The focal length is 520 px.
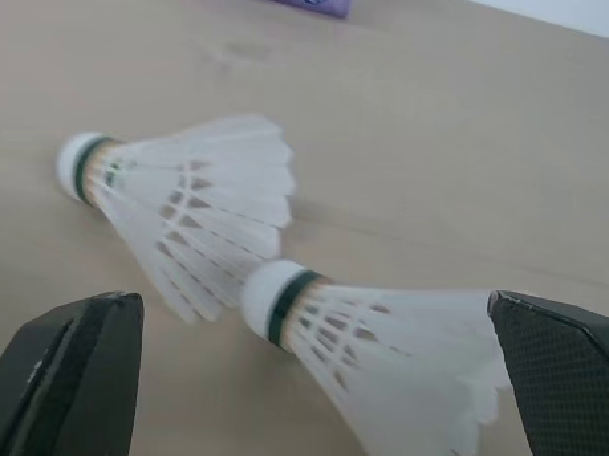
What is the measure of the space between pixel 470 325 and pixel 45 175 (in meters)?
0.156

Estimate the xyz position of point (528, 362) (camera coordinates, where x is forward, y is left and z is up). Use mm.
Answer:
(90, -38, -23)

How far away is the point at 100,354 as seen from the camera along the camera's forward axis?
0.071 metres

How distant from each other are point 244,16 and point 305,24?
4.6 cm

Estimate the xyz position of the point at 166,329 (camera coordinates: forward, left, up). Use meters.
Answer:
(0.152, 0.041, -0.030)

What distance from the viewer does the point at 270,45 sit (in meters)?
0.344

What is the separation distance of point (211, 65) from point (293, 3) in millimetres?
143

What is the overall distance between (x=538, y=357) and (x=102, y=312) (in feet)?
0.231

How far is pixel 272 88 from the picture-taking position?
0.294 metres

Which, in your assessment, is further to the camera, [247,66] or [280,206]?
[247,66]

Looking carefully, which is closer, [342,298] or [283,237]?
[342,298]

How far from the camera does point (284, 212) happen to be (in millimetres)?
170

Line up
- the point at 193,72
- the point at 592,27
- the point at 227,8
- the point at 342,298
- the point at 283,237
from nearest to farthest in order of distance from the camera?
1. the point at 342,298
2. the point at 283,237
3. the point at 193,72
4. the point at 227,8
5. the point at 592,27

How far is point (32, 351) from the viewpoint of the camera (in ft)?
0.212

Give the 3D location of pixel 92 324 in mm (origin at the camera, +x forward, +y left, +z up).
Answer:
(73, 31, -14)

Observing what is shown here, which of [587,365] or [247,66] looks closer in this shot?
[587,365]

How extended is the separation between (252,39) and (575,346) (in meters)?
0.313

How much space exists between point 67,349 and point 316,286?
0.302 ft

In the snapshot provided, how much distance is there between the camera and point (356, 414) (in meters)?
0.126

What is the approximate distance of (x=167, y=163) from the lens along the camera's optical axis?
172 mm

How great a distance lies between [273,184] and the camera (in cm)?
16.9

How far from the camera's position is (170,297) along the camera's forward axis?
16.1 centimetres

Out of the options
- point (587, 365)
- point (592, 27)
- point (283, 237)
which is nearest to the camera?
point (587, 365)
